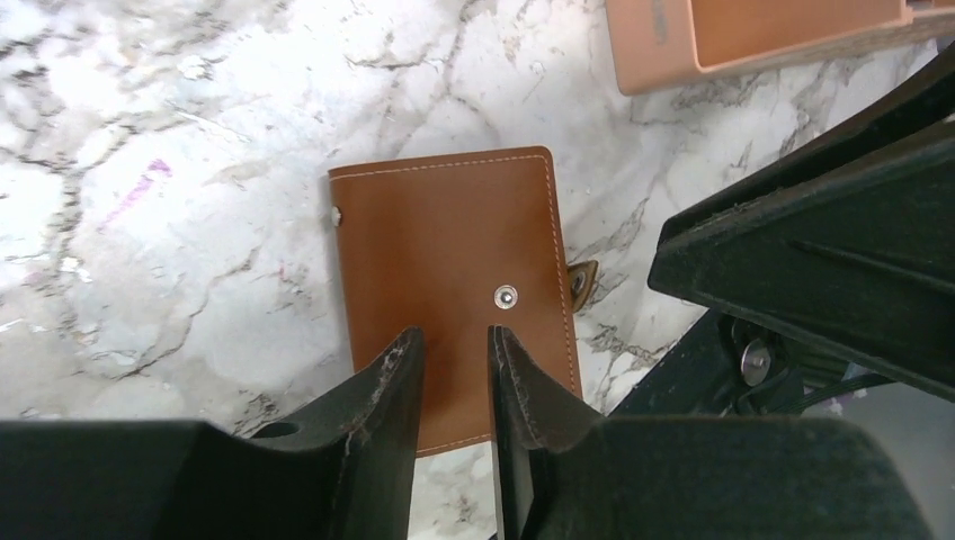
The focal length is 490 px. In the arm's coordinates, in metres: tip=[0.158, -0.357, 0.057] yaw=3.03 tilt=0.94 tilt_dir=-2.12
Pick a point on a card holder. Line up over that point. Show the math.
Card holder: at (452, 261)
Where the gripper would land: (403, 319)
Error right in the image ≈ 0.008 m
Error up in the image ≈ 0.023 m
Image right, in the arm's axes = (cos(yaw), sin(yaw)) = (cos(3.03), sin(3.03)) = (-0.994, 0.111)
Image up, in the arm's axes = (-sin(yaw), cos(yaw)) = (-0.111, -0.994)
Move = error right · image right + error up · image up = 0.008 · (-0.994, 0.111) + 0.023 · (-0.111, -0.994) = (-0.011, -0.022) m
Target = tip + move = (0.158, -0.357) + (-0.011, -0.022) = (0.147, -0.379) m
Length of the move = √((-0.011)² + (-0.022)²) = 0.025 m
Lined up before moving (within 0.02 m)? 0.025 ≥ 0.02, so no
